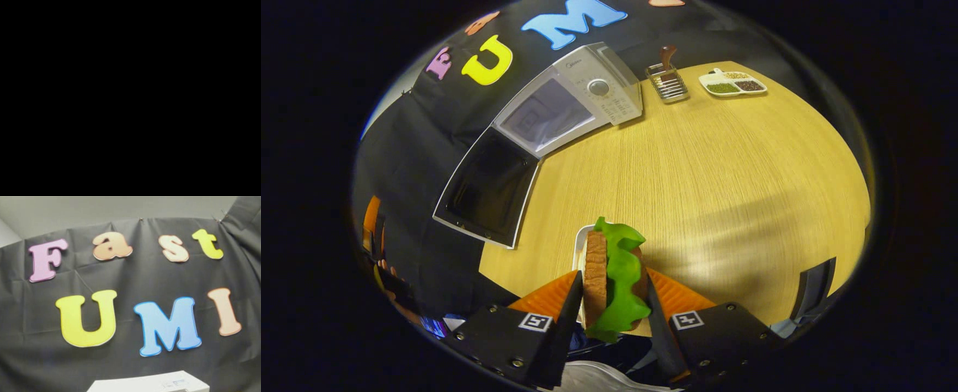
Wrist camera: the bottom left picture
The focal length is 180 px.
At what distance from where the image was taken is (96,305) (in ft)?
3.22

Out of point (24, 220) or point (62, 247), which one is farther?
point (24, 220)

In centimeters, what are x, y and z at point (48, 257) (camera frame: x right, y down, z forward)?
(-55.7, -31.4, 114.5)

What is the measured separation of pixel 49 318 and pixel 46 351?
0.720ft

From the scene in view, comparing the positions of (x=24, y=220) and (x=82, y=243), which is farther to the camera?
(x=24, y=220)

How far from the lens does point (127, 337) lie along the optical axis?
0.92 meters

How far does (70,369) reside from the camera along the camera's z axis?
0.80 meters

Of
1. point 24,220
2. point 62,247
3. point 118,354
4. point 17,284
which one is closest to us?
point 118,354

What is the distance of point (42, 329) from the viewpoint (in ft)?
2.87

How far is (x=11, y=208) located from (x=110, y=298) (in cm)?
250.7

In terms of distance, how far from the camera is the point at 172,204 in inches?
94.25

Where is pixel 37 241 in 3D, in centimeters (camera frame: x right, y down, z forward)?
(-69.7, -51.3, 123.5)

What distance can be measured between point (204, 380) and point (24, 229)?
3348mm

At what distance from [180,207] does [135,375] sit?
8.903 ft

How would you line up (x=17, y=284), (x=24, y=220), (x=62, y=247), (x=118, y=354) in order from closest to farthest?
(x=118, y=354), (x=17, y=284), (x=62, y=247), (x=24, y=220)

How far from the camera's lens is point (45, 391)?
72.3 centimetres

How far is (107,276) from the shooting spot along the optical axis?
42.55 inches

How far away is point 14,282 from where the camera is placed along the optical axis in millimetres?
1010

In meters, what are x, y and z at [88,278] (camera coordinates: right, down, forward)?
(-0.253, -0.110, 1.066)

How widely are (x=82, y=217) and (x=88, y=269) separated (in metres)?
1.96

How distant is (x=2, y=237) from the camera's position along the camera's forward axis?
6.822 ft

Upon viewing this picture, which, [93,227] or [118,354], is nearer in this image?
[118,354]

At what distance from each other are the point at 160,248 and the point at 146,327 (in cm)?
63.0
